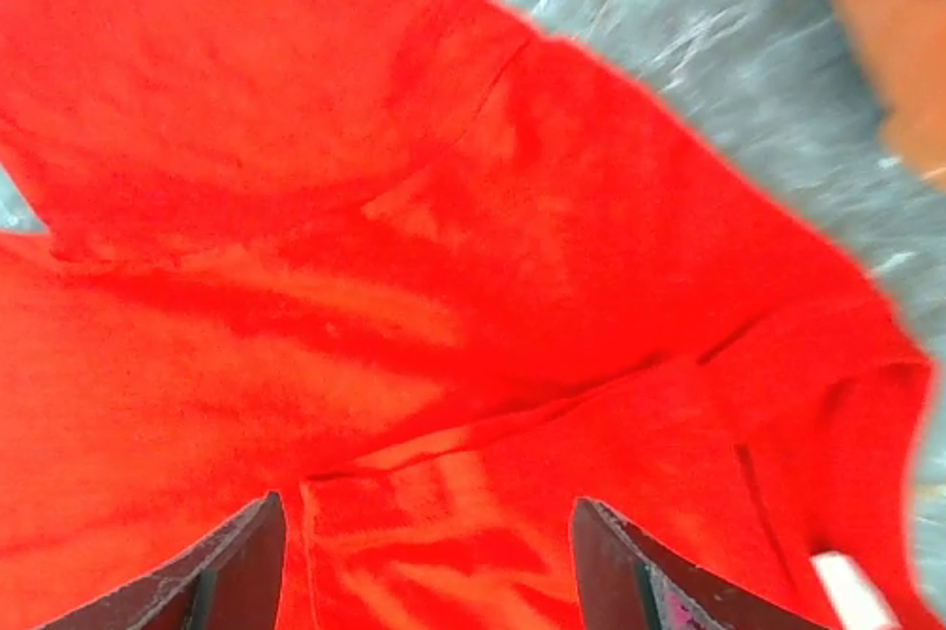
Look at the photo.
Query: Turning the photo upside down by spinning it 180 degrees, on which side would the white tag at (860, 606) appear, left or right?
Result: left
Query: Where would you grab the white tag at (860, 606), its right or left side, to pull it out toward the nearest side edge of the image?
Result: right
